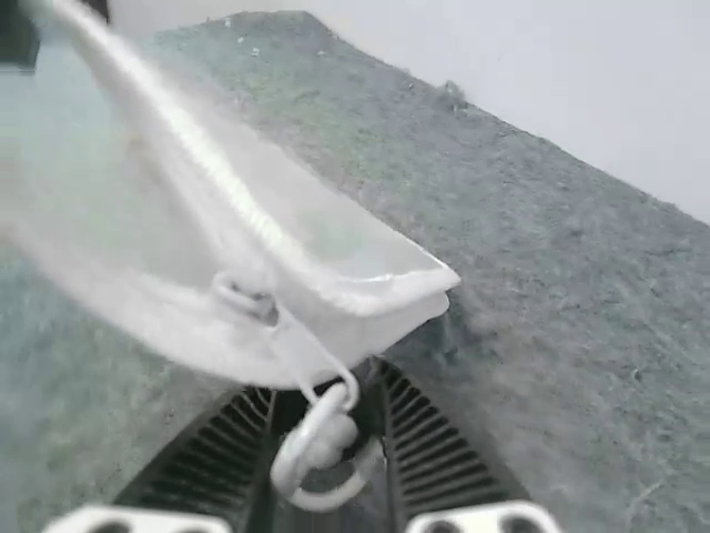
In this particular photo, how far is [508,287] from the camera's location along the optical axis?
29.8 centimetres

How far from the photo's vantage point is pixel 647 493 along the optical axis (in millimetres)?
213

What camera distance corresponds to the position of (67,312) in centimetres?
24.2

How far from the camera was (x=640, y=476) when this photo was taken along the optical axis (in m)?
0.22

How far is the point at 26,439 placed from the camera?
0.19 m

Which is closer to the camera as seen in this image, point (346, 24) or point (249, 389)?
point (249, 389)

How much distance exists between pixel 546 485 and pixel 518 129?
1.092 feet

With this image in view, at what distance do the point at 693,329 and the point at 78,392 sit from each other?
322 mm

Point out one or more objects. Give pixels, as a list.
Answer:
- white zipper pull ring (316, 444)

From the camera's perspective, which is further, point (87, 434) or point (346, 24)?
point (346, 24)

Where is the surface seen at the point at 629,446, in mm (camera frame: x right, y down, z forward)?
(120, 82, 229)

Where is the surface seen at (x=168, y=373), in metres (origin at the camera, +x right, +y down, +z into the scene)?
(-0.088, 0.047, 0.223)

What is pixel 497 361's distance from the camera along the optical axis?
0.26 m

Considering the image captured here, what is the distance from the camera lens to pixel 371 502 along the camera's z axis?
0.591 ft

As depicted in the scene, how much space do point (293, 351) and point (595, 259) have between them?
272mm

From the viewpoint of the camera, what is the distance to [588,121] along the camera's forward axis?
41.5cm

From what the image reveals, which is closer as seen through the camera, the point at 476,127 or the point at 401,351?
the point at 401,351

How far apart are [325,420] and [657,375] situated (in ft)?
0.74
